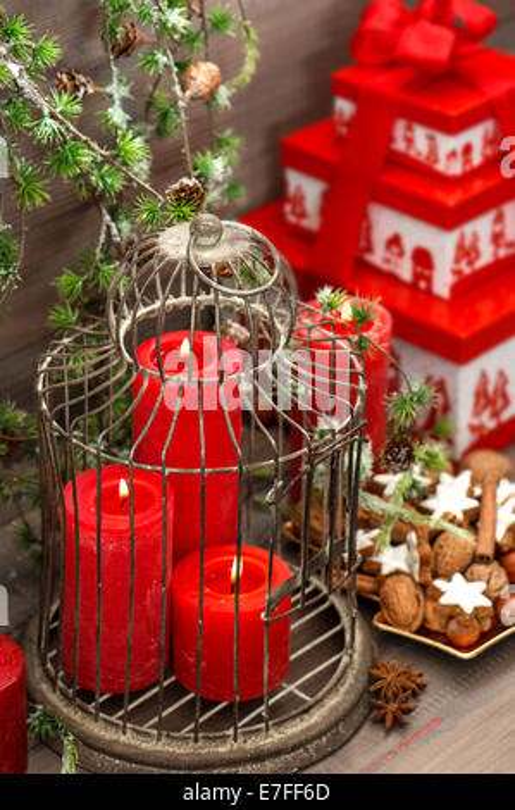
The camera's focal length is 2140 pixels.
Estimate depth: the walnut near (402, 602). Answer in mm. about 1449 mm
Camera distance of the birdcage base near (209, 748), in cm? about 135.6 cm
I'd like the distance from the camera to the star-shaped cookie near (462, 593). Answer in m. about 1.446 m
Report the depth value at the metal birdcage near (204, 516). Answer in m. about 1.363 m
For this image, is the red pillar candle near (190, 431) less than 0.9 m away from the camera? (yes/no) no
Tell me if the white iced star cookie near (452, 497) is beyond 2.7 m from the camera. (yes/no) no
